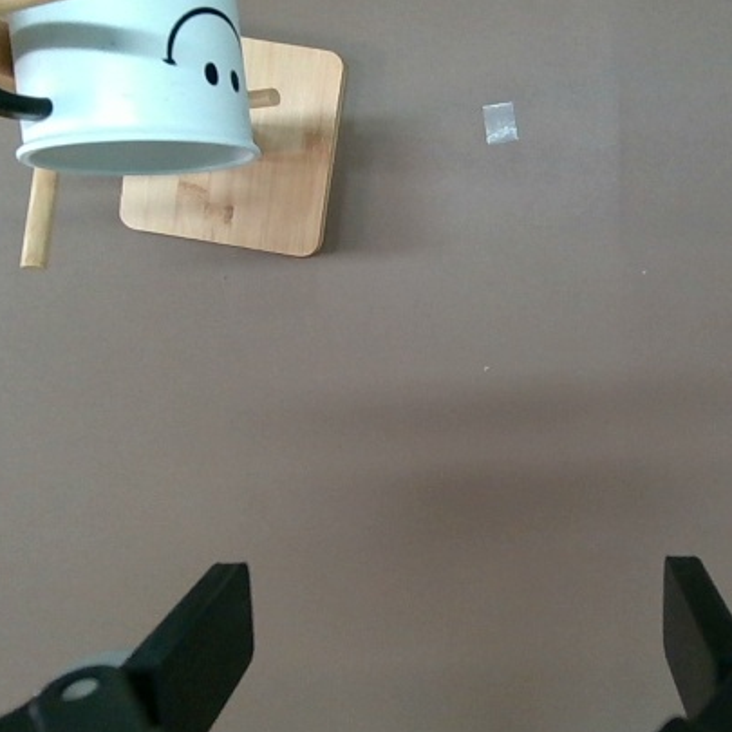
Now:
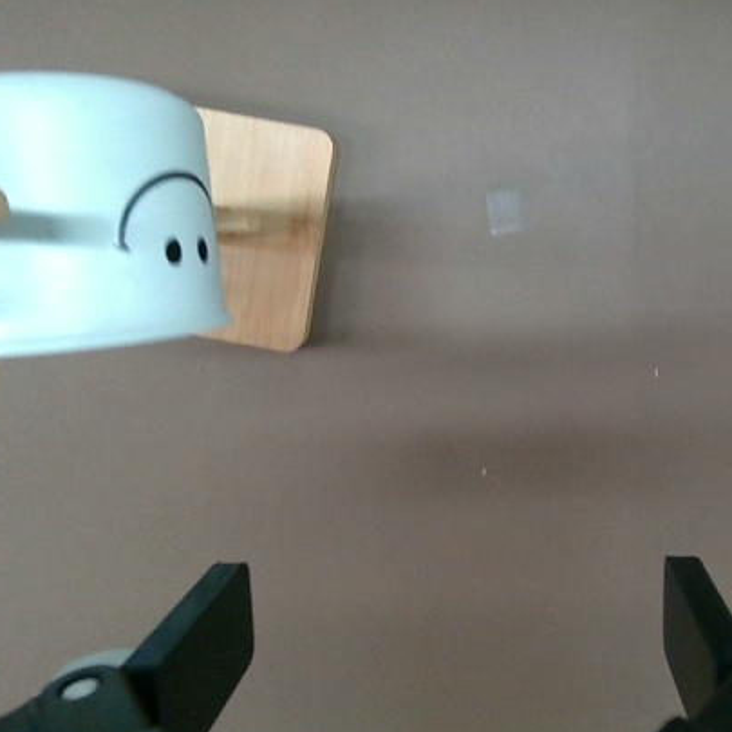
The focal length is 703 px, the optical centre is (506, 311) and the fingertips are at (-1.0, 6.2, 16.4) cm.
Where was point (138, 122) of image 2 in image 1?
out of view
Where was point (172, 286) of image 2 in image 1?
[210, 101]
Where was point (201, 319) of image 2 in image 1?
[233, 137]
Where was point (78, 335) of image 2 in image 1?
[131, 129]
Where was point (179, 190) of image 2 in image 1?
[217, 25]
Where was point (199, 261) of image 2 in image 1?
[232, 89]
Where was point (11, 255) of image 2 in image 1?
[79, 60]
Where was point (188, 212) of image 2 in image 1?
[223, 46]
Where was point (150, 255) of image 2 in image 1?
[192, 71]
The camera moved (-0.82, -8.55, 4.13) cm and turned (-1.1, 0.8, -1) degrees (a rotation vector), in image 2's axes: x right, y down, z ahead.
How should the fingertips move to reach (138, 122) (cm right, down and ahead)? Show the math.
In image 1: out of view, so can't triangulate
Depth by eye ≈ 23.5 cm
Right of the camera ≈ -12.5 cm
Down from the camera ≈ -6.4 cm
From the fingertips = (right, down, depth) - fingertips = (-12.5, -6.4, 23.5) - (-1.0, 6.2, 16.4) = (-11.5, -12.6, 7.1) cm
Between the fingers? no
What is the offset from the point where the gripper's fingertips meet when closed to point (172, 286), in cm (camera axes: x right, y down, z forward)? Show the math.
In image 1: (210, 101)
Lens distortion: small
Corrected for the turn = (210, 101) rotated by (1.1, -0.8, 1) degrees = (200, 80)
Shift in y = 80 - 286 = -206 px
Pixels from centre = 80 - 311 = -231 px
Depth = (focal length * move down - pixels from centre * move ahead) / shift = (703 * (-8.55) - (-231) * 4.13) / (-206) = (-6010.65 - (-954.03)) / (-206) = -5056.62 / (-206) = 24.5 cm
Right of the camera = (x - centre x) * depth / focal length = (172 - 506) * 24.5 / 703 = -11.6 cm
Down from the camera = (y - centre y) * depth / focal length = (286 - 311) * 24.5 / 703 = -0.9 cm
From the fingertips = (right, down, depth) - fingertips = (-11.6, -0.9, 24.5) - (-1.0, 6.2, 16.4) = (-10.6, -7.1, 8.1) cm
Between the fingers? no
